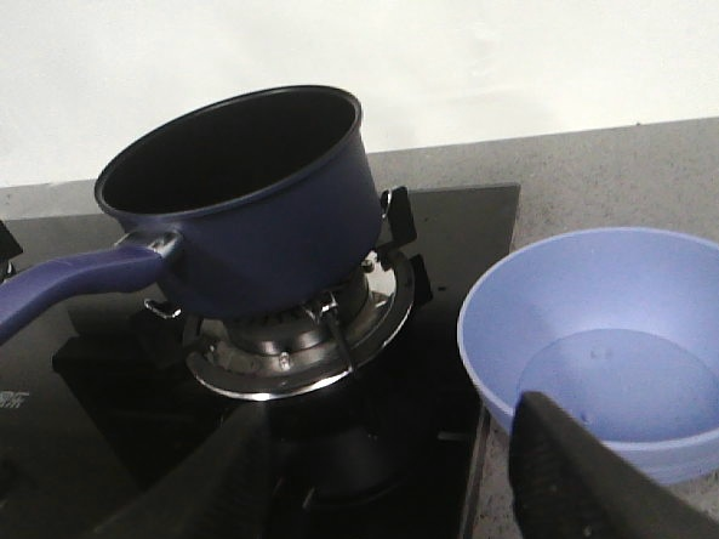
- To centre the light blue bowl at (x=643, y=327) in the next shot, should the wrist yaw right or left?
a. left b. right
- b. right
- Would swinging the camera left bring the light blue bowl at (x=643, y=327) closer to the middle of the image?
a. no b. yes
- a. no
